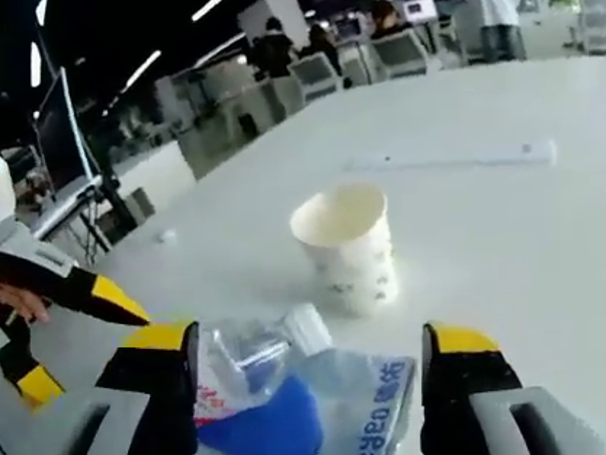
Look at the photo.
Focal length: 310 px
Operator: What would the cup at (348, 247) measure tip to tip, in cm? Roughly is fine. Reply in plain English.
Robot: Based on the photo, the length of the cup at (348, 247) is estimated at 10 cm.
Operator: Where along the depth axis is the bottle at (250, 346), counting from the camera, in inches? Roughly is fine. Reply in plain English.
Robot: The bottle at (250, 346) has a depth from the camera of 6 in.
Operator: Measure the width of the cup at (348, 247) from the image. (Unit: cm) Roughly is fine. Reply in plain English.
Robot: The width across the cup at (348, 247) works out to 5 cm.
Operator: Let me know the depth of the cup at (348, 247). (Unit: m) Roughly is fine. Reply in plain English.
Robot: From the lens, the cup at (348, 247) is about 0.17 m away.
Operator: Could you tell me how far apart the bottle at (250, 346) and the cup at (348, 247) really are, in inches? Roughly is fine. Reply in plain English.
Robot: Between the bottle at (250, 346) and the cup at (348, 247), the distance is 3 in.
